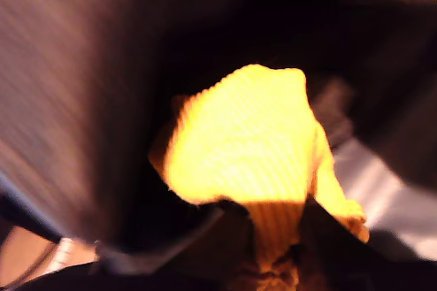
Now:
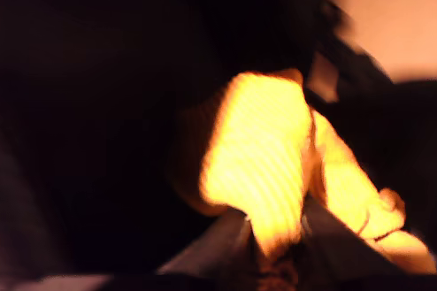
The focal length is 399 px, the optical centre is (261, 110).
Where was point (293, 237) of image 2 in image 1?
moved
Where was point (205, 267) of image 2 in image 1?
on the gripper
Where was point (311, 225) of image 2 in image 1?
on the gripper
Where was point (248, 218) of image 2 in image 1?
moved
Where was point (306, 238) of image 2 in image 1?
on the gripper
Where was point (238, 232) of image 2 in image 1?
on the gripper
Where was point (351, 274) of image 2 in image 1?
on the gripper
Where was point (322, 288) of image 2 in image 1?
on the gripper
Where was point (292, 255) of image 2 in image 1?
on the gripper
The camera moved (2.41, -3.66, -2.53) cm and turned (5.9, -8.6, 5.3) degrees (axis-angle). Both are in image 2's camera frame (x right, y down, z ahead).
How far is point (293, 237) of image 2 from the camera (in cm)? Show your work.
Match in image 1: it moved, so can't triangulate
Estimated depth ≈ 10.0 cm
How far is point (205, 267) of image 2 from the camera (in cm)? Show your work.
Match in image 1: it moves with the camera, so can't triangulate
Estimated depth ≈ 8.2 cm
